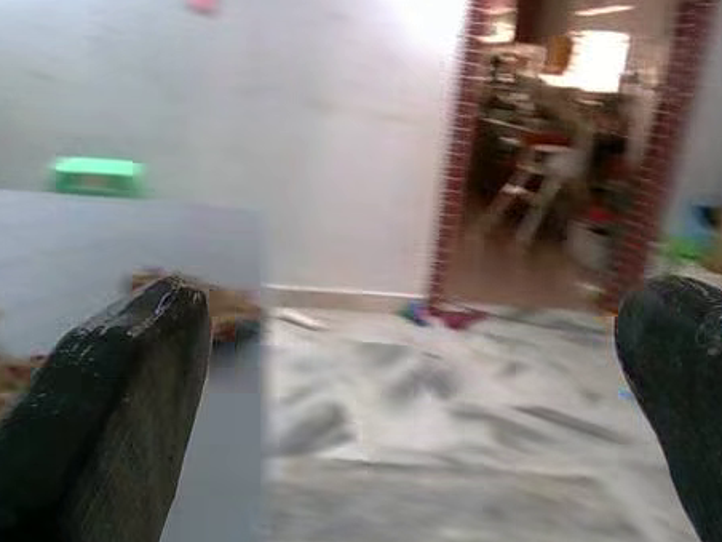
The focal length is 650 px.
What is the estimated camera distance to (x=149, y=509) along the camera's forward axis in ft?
0.247

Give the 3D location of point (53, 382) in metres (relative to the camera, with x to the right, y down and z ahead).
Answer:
(-0.032, 0.012, 0.068)

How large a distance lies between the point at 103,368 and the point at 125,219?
33.61 inches

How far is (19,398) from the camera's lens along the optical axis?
68 millimetres

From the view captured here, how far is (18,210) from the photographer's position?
0.870 m

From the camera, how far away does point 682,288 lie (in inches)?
3.55

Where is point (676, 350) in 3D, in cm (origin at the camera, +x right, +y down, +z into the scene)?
(4.1, 1.0, 8.5)

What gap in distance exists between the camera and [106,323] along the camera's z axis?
7.7cm

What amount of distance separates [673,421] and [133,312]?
7.2cm

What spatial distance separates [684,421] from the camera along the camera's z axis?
8.3cm

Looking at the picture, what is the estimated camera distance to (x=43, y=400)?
0.065m

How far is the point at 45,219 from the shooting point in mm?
849

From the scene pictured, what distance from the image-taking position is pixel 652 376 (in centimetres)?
9.1

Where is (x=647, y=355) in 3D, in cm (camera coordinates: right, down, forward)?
(4.1, 1.2, 9.3)
